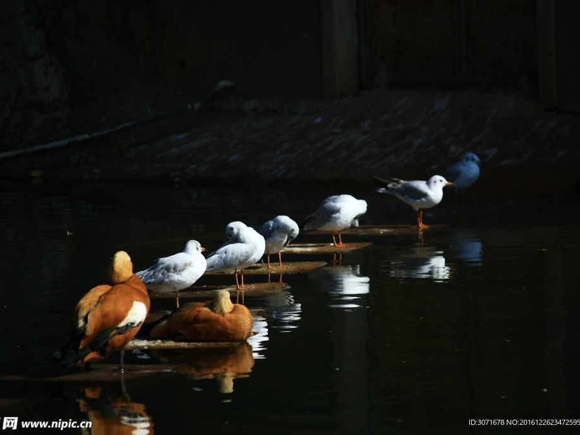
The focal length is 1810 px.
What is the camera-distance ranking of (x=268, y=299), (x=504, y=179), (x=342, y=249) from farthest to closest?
1. (x=504, y=179)
2. (x=342, y=249)
3. (x=268, y=299)

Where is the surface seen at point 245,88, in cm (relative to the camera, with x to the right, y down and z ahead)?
(-102, -295, 4140)

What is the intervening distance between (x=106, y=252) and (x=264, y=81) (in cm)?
2092

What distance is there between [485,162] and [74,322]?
1986 cm

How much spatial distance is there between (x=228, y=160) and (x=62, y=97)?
27.7 feet

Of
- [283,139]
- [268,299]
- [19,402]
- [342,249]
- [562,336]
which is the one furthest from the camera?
[283,139]

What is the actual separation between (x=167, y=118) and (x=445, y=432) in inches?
1346

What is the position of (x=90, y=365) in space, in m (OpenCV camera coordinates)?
(-1.21, 0.90, 11.01)

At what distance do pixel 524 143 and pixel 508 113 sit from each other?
2307 millimetres

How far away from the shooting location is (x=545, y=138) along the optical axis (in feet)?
100

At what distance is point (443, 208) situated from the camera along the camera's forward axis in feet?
86.7

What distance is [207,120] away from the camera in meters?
41.8

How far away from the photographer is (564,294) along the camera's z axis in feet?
46.7

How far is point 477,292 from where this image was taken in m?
14.7

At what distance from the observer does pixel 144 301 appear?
1104cm

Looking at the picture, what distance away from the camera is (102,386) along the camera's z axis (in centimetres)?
1035

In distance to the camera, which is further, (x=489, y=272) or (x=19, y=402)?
(x=489, y=272)

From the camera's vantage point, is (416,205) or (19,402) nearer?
(19,402)

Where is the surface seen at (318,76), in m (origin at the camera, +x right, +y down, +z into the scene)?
(0.61, -3.02, 38.78)

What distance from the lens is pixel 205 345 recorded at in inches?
477

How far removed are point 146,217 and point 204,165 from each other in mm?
10183

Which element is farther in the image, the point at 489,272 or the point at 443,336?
the point at 489,272

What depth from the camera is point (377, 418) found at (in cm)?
917
